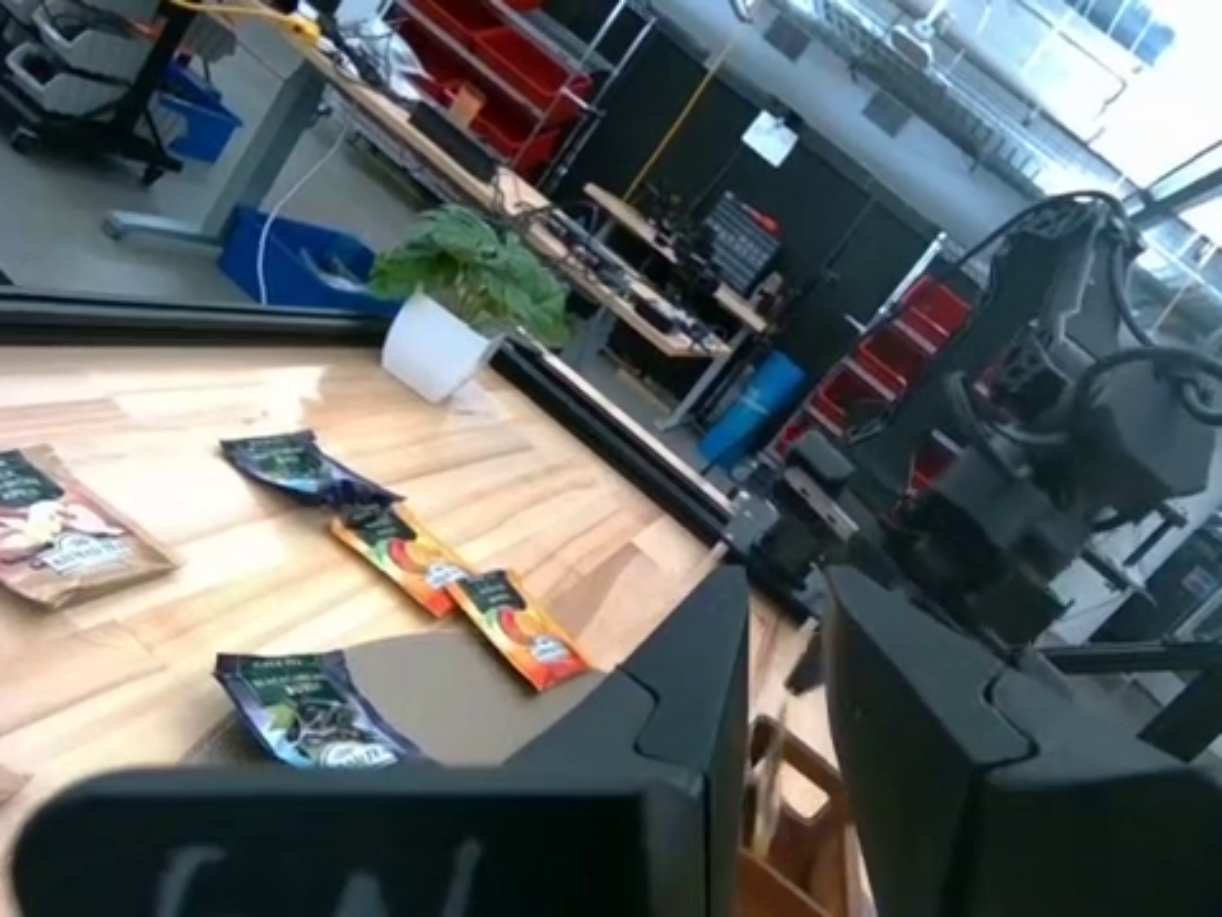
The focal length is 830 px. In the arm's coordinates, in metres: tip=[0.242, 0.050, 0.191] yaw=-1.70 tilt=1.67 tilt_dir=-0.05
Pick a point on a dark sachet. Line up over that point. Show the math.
Dark sachet: pixel (283, 459)
Where the gripper would land: below the image
Error right in the image ≈ -0.153 m
Error up in the image ≈ 0.319 m
Image right, in the arm's axes = (cos(yaw), sin(yaw)) = (cos(-1.70), sin(-1.70)) = (-0.129, -0.992)
Image up, in the arm's axes = (-sin(yaw), cos(yaw)) = (0.992, -0.129)
Move = error right × image right + error up × image up = -0.153 × (-0.129, -0.992) + 0.319 × (0.992, -0.129) = (0.336, 0.111) m
New position = tip + move = (0.242, 0.050) + (0.336, 0.111) = (0.578, 0.161) m
Distance to move = √(0.336² + 0.111²) = 0.354 m
Lined up before the move (within 0.02 m)? 0.354 ≥ 0.02, so no
